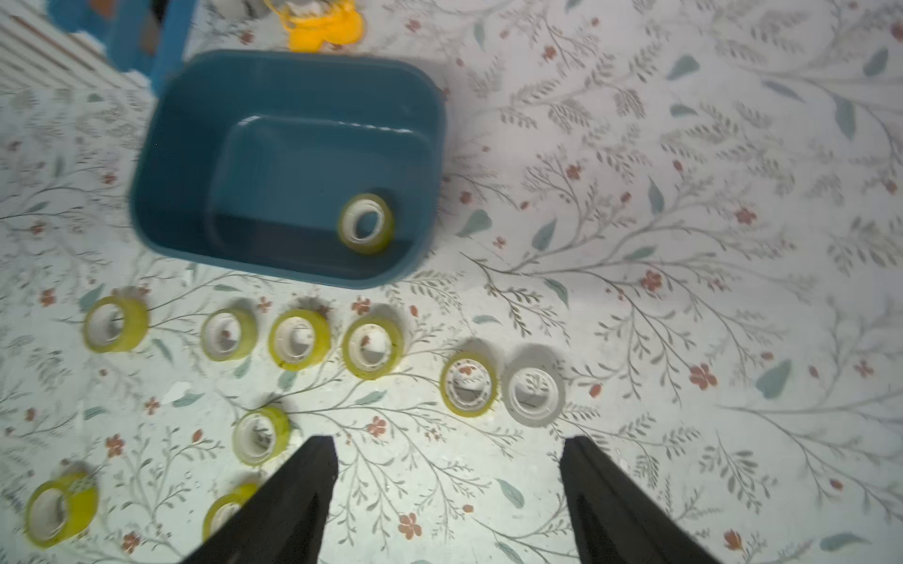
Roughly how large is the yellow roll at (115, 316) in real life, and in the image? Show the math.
Physical span: about 4.7 cm
Endpoints: (115, 296), (115, 351)
Apparent span = 351 - 296 = 55 px
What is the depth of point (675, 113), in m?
0.278
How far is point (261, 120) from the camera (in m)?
0.318
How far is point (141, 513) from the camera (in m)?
0.277
